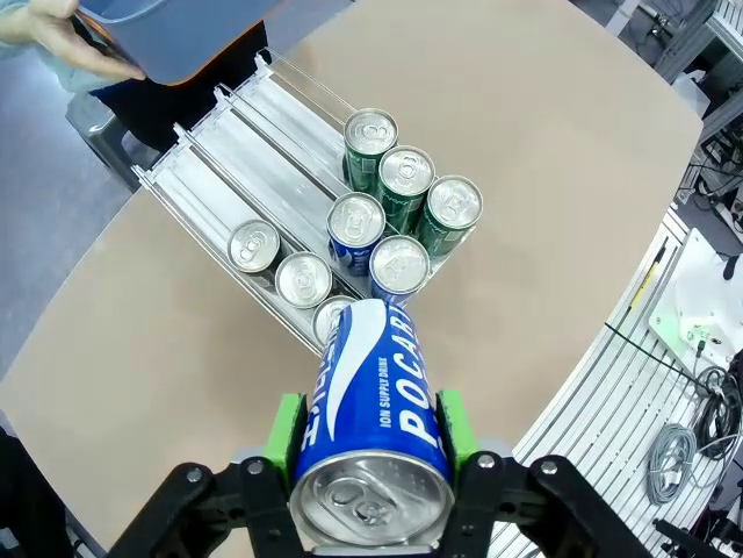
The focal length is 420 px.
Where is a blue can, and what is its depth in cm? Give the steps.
Location: (356, 221)
Opposite edges: (327, 222), (377, 241)
Size in pixels = sqrt((377 - 327)^2 + (241 - 222)^2) = 53 px
Real size: about 4.8 cm
Distance from the camera = focal length * real size / size in pixels = 420 * 4.8 / 53 = 38.0 cm
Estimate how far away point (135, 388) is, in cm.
46.7
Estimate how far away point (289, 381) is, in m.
0.477
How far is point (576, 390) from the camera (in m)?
0.616
